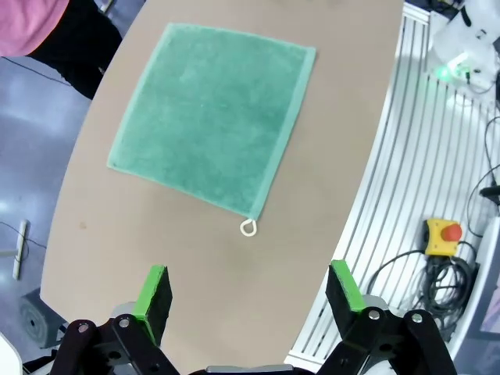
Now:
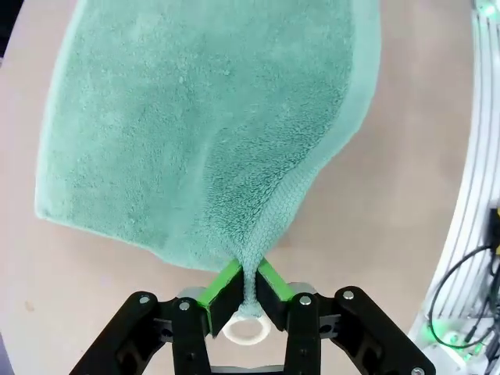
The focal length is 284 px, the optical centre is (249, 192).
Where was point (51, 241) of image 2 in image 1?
[112, 182]
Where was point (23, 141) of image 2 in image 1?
[107, 123]
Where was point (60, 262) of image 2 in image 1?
[113, 195]
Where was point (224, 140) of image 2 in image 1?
[219, 136]
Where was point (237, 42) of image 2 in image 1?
[234, 90]
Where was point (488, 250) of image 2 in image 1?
[422, 254]
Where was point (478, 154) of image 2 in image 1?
[410, 175]
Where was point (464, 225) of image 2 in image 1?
[395, 228]
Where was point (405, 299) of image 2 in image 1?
[318, 246]
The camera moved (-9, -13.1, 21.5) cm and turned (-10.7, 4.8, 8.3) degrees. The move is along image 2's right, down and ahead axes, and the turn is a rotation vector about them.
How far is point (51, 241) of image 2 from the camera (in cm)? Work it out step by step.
In image 1: (112, 182)
Lens distortion: too large to triangulate
Estimated depth ≈ 27.7 cm
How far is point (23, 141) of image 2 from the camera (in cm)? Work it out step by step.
In image 1: (107, 123)
Lens distortion: too large to triangulate
Estimated depth ≈ 26.3 cm
